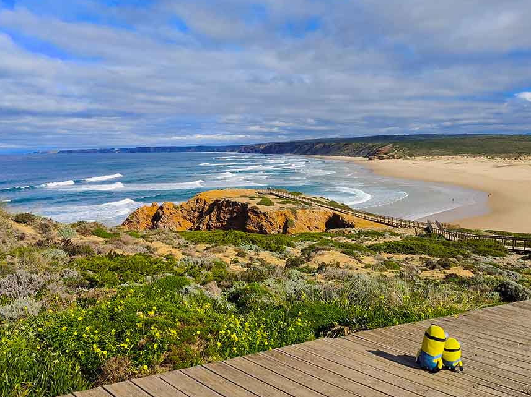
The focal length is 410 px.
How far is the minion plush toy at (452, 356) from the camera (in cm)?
408.6
